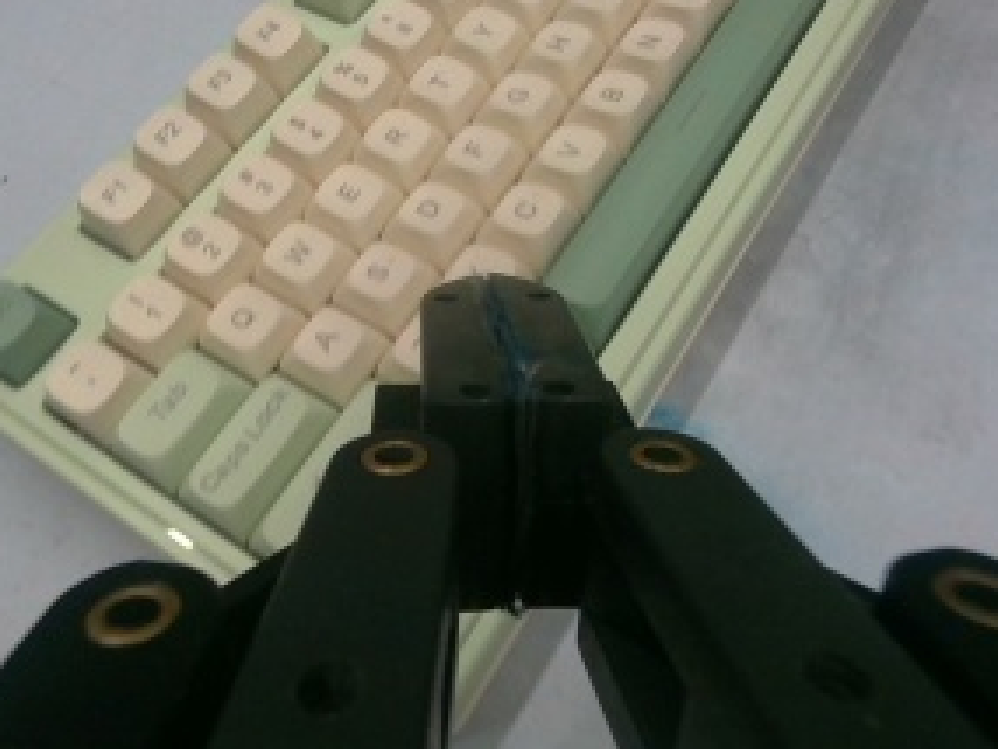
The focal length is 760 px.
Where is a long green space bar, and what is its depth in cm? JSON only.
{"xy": [681, 145], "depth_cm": 16.5}
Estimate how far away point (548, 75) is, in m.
0.18
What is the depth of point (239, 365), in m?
0.16
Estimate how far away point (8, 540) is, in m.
0.18
